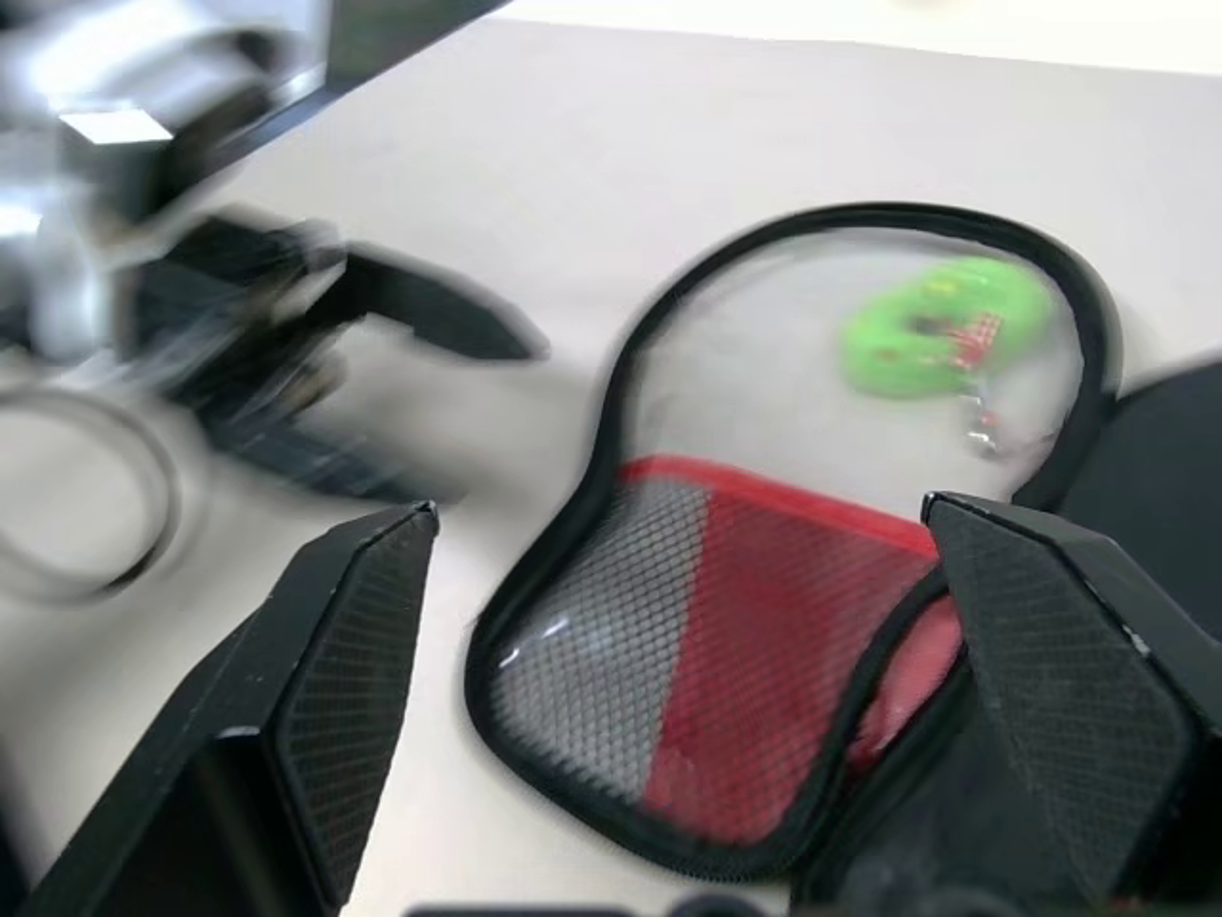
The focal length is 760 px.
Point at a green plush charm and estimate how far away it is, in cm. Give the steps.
Pixel: (902, 344)
Edges: (848, 379), (1039, 283)
Span in the image = √((1039 − 848)² + (379 − 283)²) = 214 px
True span ≈ 8.7 cm
Depth = focal length × true span / span in the image = 760 × 8.7 / 214 = 30.9 cm
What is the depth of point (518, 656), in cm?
24.5
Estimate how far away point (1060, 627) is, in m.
0.075
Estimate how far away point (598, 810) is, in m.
0.211
